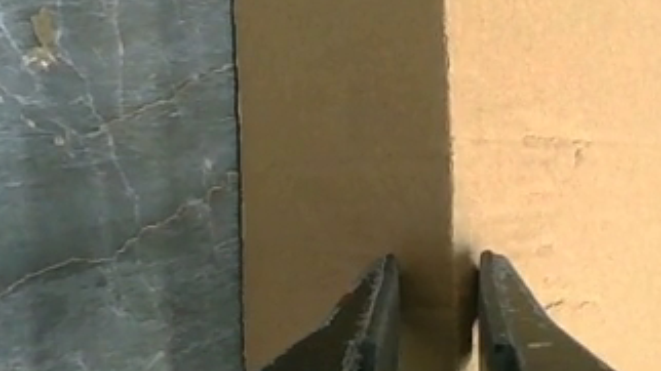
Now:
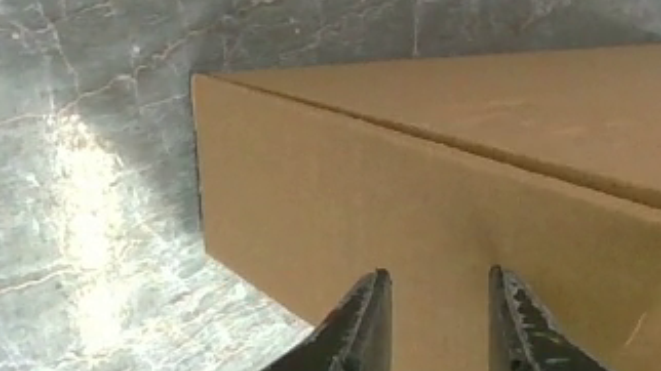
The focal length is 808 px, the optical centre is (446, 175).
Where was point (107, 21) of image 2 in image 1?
[173, 124]
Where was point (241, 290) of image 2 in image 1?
out of view
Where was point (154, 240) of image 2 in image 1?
out of view
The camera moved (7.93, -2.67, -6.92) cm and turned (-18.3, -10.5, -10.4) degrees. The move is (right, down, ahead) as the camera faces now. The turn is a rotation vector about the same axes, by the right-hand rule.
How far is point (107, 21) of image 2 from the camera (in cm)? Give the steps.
Same point in image 1: (173, 124)
Lens distortion: small
Without the rotation = (173, 124) rotated by (18.3, 10.5, 10.4) degrees = (353, -179)
Parallax in x = 353 - 107 = 246 px
Pixels from centre = 353 - 446 = -93 px
Depth = (focal length * move right - pixels from centre * move ahead) / parallax = (808 * 7.93 - (-93) * (-6.92)) / 246 = (6407.44 - 643.56) / 246 = 5763.88 / 246 = 23.4 cm
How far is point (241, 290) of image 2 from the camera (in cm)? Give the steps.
Same point in image 1: out of view, so can't triangulate
Estimated depth: about 29.1 cm
